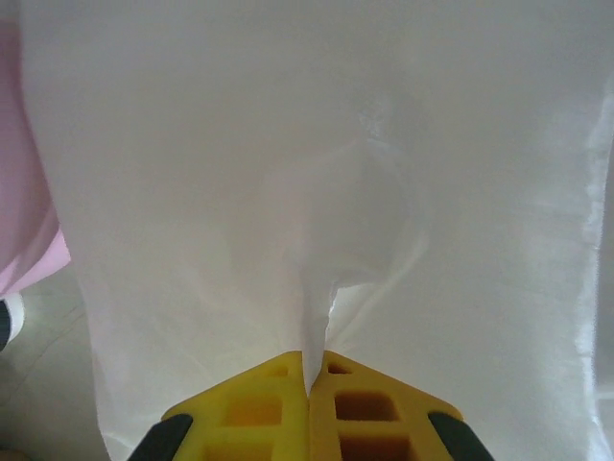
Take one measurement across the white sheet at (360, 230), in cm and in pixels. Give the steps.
Real span ≈ 27.8 cm
Edges: (63, 230), (601, 230)
Span in pixels = 601 − 63 = 538 px
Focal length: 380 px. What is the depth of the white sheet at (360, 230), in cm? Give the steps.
Depth = focal length × real span ÷ span in pixels = 380 × 27.8 ÷ 538 = 19.6 cm
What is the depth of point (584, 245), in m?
0.184
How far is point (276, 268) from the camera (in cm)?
19.3
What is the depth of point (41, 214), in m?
0.200
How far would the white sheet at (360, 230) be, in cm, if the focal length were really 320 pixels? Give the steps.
Depth = focal length × real span ÷ span in pixels = 320 × 27.8 ÷ 538 = 16.5 cm
